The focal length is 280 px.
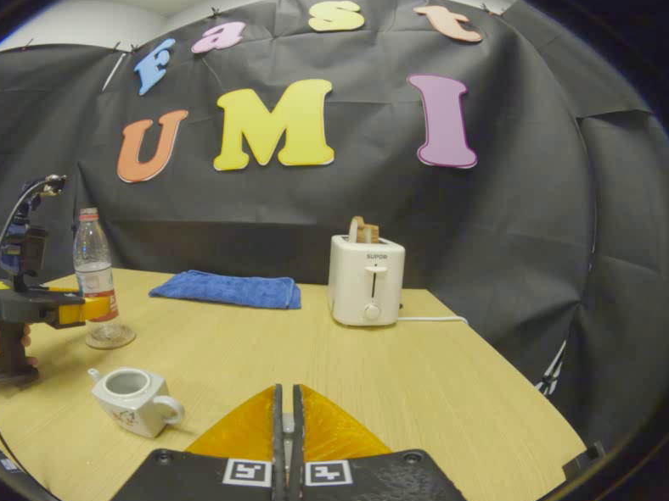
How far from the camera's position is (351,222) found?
61.1 centimetres

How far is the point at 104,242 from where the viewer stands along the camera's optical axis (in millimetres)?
285

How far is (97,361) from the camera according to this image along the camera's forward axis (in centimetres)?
23.4

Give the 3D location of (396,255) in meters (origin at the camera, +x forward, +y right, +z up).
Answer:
(0.458, 0.108, -0.009)

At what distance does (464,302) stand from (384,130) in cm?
53.5

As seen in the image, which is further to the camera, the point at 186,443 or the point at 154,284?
the point at 154,284

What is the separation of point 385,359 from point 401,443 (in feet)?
0.583

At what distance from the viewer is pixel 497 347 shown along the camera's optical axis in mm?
616

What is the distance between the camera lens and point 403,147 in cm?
60.5

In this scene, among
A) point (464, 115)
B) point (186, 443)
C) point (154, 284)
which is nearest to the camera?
point (186, 443)

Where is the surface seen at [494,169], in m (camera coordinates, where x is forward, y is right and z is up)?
(0.565, 0.408, 0.233)

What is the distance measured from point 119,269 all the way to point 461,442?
1.096 meters

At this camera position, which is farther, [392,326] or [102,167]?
[102,167]

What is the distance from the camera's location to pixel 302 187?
2.236ft

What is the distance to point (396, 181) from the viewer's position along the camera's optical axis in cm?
63.3

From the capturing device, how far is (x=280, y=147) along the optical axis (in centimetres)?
68.0

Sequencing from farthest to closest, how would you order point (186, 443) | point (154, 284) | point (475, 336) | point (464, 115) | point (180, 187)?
1. point (180, 187)
2. point (154, 284)
3. point (464, 115)
4. point (475, 336)
5. point (186, 443)

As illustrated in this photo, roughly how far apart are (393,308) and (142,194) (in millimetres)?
878

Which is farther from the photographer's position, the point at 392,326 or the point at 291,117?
the point at 291,117

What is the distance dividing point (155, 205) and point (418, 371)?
2.910ft

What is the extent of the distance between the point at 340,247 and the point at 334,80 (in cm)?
55.8

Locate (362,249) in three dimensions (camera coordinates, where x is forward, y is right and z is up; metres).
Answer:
(0.456, 0.047, 0.002)

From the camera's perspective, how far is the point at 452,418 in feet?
0.706
